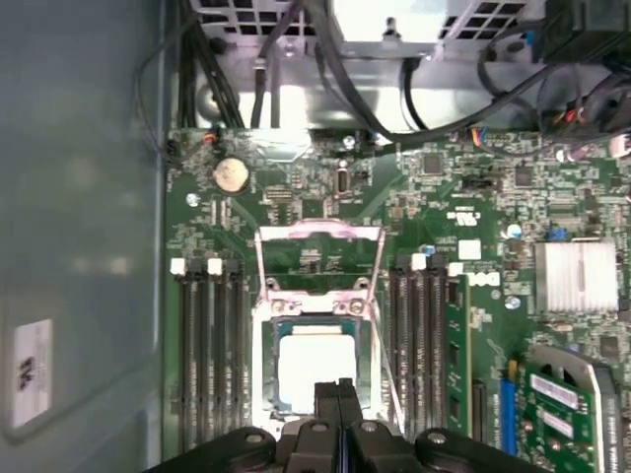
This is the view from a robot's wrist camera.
### Which one's nearer, the surface at (x=108, y=72) or the cpu cover seen at (x=314, y=308)?
(A) the surface at (x=108, y=72) (B) the cpu cover seen at (x=314, y=308)
(A)

### Looking at this photo, what's the depth of the surface at (x=409, y=398)?
(A) 23 cm (B) 13 cm (C) 8 cm (D) 4 cm
(A)

### depth from camera for the surface at (x=81, y=374)
(A) 15 cm (B) 5 cm (C) 3 cm (D) 8 cm
(A)

### Which is the closer of the two, the surface at (x=542, y=81) or the surface at (x=88, y=49)?
(A) the surface at (x=88, y=49) (B) the surface at (x=542, y=81)
(A)

